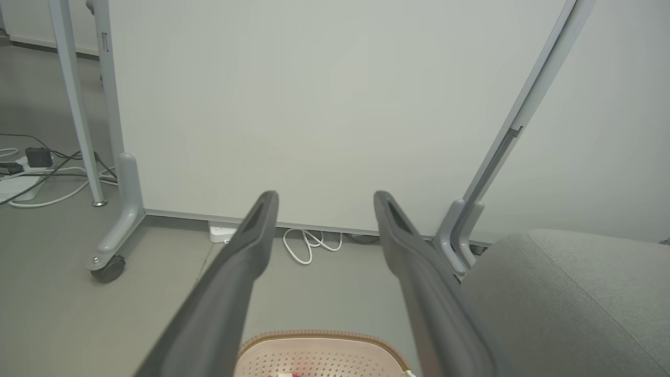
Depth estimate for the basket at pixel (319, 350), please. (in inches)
17.6
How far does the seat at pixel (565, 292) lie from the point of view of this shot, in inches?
16.5
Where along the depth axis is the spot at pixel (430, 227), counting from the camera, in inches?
34.3
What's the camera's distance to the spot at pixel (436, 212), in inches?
33.1
